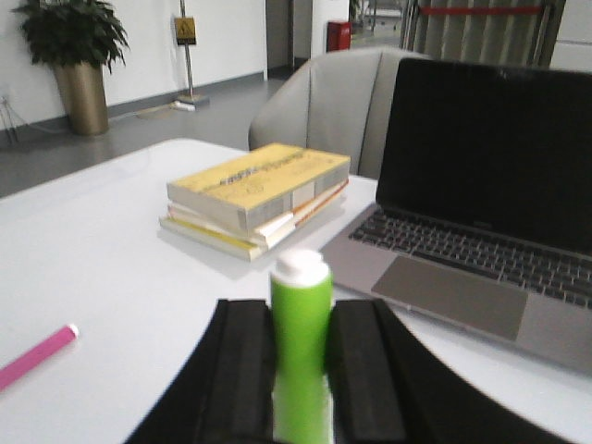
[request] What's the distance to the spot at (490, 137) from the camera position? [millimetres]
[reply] approximately 552mm
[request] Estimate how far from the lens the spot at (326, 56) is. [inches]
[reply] approximately 41.4in
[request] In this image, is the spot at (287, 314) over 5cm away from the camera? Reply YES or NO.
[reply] YES
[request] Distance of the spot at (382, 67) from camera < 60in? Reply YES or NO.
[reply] YES
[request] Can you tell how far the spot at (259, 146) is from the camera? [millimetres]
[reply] approximately 1036mm
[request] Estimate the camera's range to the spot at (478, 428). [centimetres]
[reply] approximately 7.1cm
